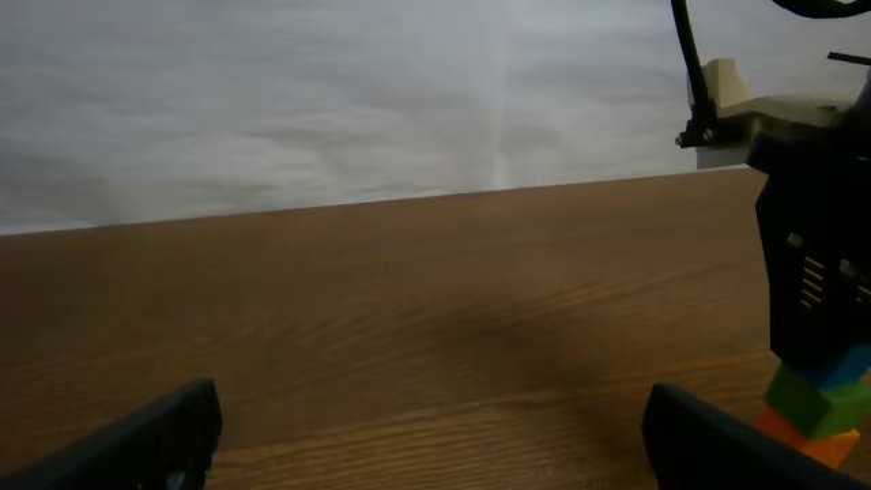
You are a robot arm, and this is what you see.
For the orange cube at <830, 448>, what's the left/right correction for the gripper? Right: 19.6 centimetres
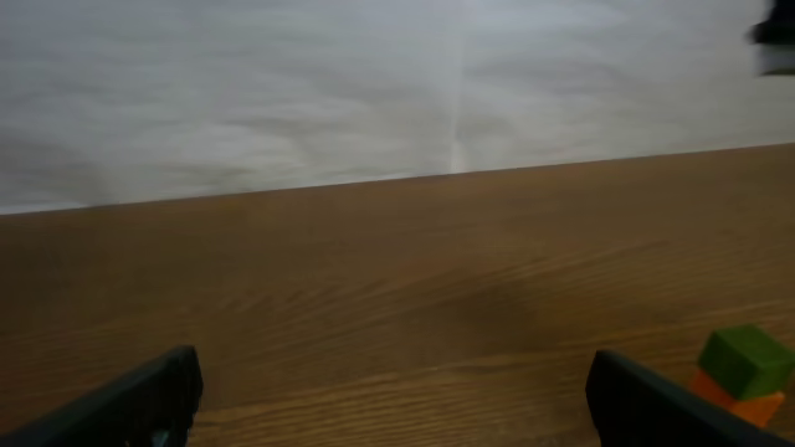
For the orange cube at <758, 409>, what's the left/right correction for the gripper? Right: 19.7 centimetres
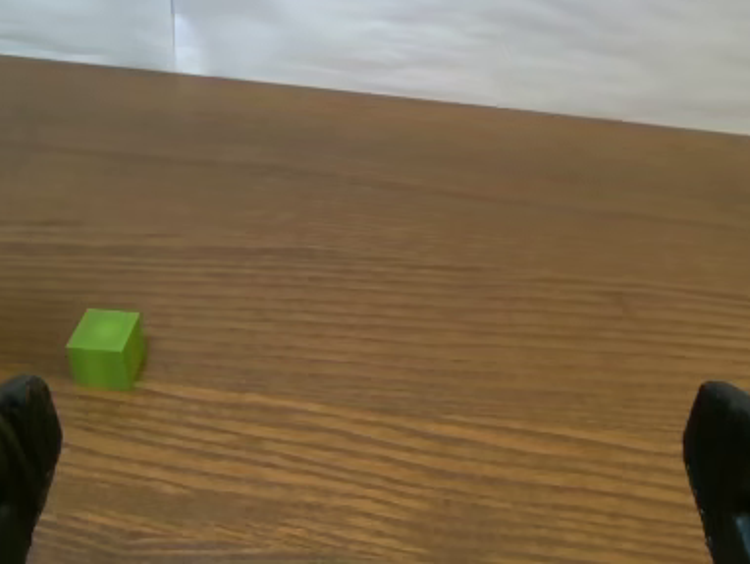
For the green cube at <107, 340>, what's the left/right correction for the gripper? Left: 12.7 centimetres
